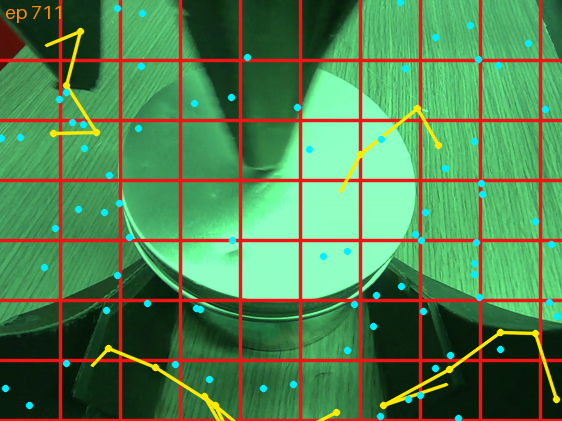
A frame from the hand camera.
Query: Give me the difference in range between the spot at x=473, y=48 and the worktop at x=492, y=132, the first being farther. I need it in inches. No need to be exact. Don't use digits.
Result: two inches
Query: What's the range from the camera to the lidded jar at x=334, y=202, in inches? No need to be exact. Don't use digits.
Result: three inches
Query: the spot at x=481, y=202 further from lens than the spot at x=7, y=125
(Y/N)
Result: N
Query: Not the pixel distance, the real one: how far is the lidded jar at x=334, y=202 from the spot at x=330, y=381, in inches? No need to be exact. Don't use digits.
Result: three inches
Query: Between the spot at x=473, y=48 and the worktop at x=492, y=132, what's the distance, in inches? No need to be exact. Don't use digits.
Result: three inches
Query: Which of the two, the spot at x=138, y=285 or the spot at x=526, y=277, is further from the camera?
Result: the spot at x=526, y=277
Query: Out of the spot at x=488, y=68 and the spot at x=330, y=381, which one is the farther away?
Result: the spot at x=488, y=68
